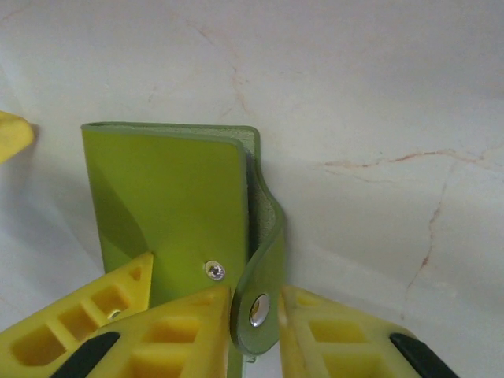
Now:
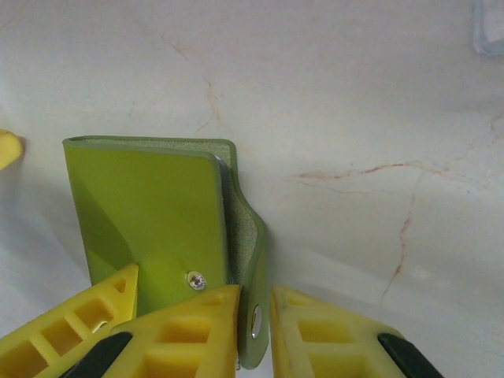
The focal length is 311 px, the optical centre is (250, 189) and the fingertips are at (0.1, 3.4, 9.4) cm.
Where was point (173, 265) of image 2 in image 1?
[191, 255]
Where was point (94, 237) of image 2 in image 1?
[110, 224]
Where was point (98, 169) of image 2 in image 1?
[117, 155]
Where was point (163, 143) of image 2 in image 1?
[184, 130]
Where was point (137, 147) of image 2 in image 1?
[158, 133]
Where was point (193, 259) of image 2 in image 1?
[212, 249]
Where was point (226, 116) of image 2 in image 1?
[251, 103]
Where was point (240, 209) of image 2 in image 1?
[262, 198]
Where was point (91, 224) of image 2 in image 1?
[107, 211]
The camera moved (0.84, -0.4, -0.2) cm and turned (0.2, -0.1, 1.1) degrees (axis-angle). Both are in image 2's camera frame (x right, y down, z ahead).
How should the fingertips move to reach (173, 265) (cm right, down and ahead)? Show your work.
In image 1: (191, 255)
Lens distortion: small
Without the rotation = (191, 255) rotated by (-0.2, 0.1, -1.1) degrees = (193, 257)
Shift in x = 193 - 173 = 20 px
Pixels from centre = 193 - 250 = -57 px
Depth = (focal length * move right - pixels from centre * move ahead) / shift = (311 * 0.84 - (-57) * (-0.2)) / 20 = (261.24 - 11.4) / 20 = 249.84 / 20 = 12.5 cm
Right of the camera = (x - centre x) * depth / focal length = (173 - 250) * 12.5 / 311 = -3.1 cm
Down from the camera = (y - centre y) * depth / focal length = (265 - 189) * 12.5 / 311 = 3.1 cm
Offset = (right, down, depth) - fingertips = (-3.1, 3.1, 12.5) - (0.1, 3.4, 9.4) = (-3.2, -0.3, 3.1) cm
Between the fingers? no
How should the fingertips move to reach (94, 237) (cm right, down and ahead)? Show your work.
In image 1: (110, 224)
Lens distortion: small
Without the rotation = (110, 224) rotated by (-0.2, 0.1, -1.1) degrees = (111, 228)
Shift in x = 111 - 94 = 17 px
Pixels from centre = 111 - 250 = -139 px
Depth = (focal length * move right - pixels from centre * move ahead) / shift = (311 * 0.84 - (-139) * (-0.2)) / 17 = (261.24 - 27.8) / 17 = 233.44 / 17 = 13.7 cm
Right of the camera = (x - centre x) * depth / focal length = (94 - 250) * 13.7 / 311 = -6.9 cm
Down from the camera = (y - centre y) * depth / focal length = (237 - 189) * 13.7 / 311 = 2.1 cm
Offset = (right, down, depth) - fingertips = (-6.9, 2.1, 13.7) - (0.1, 3.4, 9.4) = (-7.0, -1.3, 4.3) cm
Between the fingers? no
